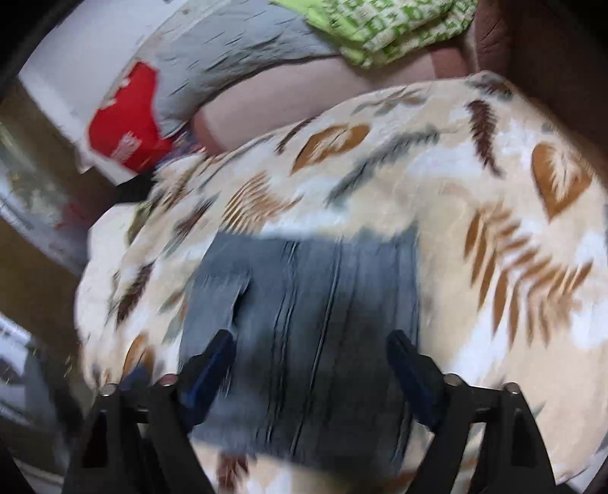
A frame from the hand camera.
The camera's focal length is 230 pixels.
<question>Between the spot at pixel x=309, y=169 and the spot at pixel x=152, y=394, which is nearer the lens?</question>
<answer>The spot at pixel x=152, y=394.</answer>
<question>Between the spot at pixel x=316, y=196 and the spot at pixel x=324, y=122, which is nearer the lens?</question>
<answer>The spot at pixel x=316, y=196.</answer>
<question>Between the spot at pixel x=445, y=300 and the spot at pixel x=317, y=126, which is nearer the lens?</question>
<answer>The spot at pixel x=445, y=300.</answer>
<question>Work out how far the spot at pixel x=316, y=196 is from the spot at pixel x=269, y=178. (Unit: millimeters) No need to be exact.</question>
<answer>~121mm.</answer>
<question>i need the depth for the spot at pixel x=269, y=178
(Unit: millimeters) No need to be exact.</question>
<answer>~351mm.</answer>
